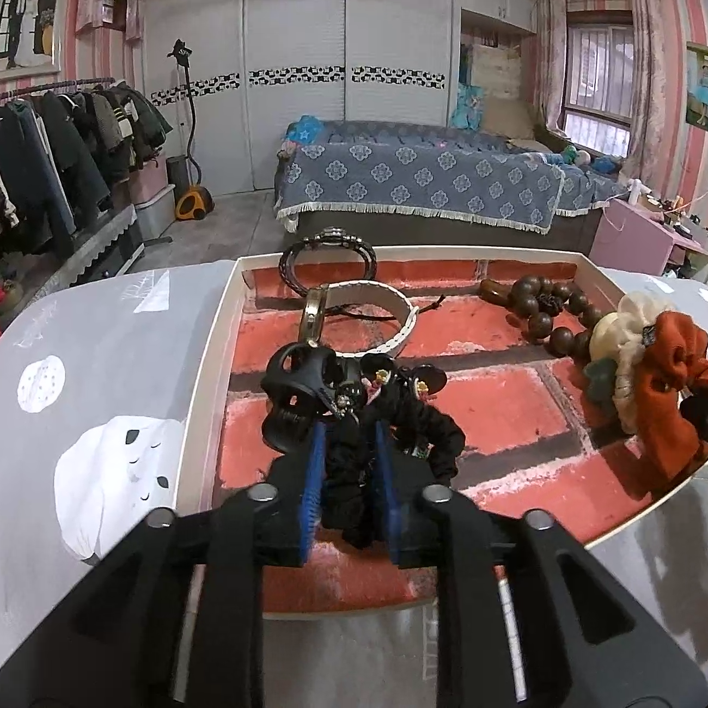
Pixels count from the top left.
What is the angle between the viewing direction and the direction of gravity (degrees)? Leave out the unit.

46

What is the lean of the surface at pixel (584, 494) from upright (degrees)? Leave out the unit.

89

